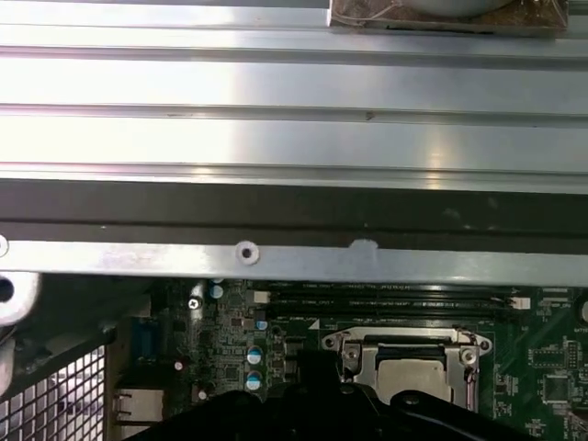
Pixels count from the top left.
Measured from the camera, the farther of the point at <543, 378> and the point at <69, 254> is the point at <543, 378>.
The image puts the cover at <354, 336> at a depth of 21.7 cm.
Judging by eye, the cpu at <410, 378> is 21.0 cm from the camera.
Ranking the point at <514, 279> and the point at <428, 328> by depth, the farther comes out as the point at <428, 328>.
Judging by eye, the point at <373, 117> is 25.2 cm from the camera.
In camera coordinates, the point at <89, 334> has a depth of 14.4 cm.
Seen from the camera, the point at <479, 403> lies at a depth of 21.9 cm.
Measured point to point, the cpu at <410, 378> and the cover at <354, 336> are 3.9 cm apart.
